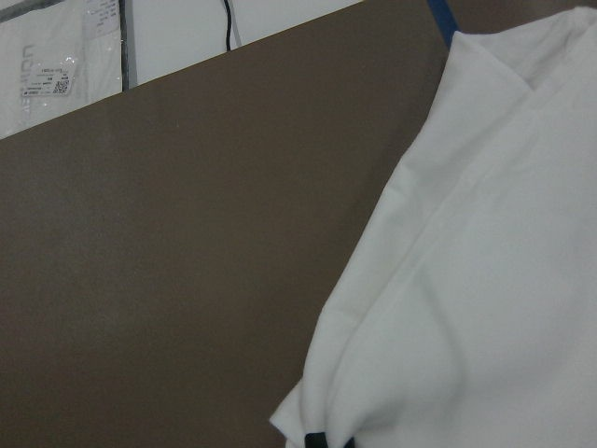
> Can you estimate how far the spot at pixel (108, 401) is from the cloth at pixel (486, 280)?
215 millimeters
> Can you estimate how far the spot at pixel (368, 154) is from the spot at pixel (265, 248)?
81 millimeters
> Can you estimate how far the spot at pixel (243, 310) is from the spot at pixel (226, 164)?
92 millimeters
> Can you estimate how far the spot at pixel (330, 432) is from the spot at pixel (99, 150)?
240 millimeters
